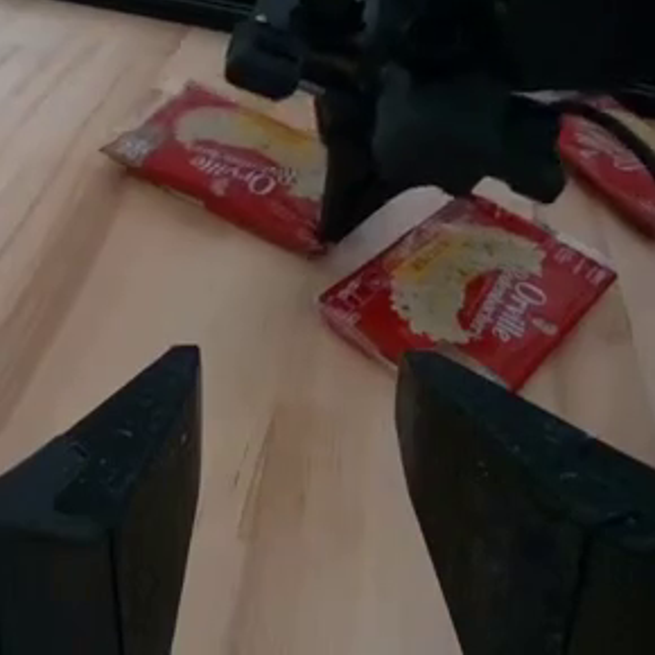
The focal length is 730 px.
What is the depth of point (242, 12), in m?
0.647
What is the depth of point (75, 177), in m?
0.467
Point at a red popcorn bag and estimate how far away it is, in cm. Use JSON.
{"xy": [599, 159], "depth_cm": 53.3}
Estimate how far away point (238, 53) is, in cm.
34.0
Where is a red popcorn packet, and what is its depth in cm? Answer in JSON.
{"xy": [484, 285], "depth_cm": 40.8}
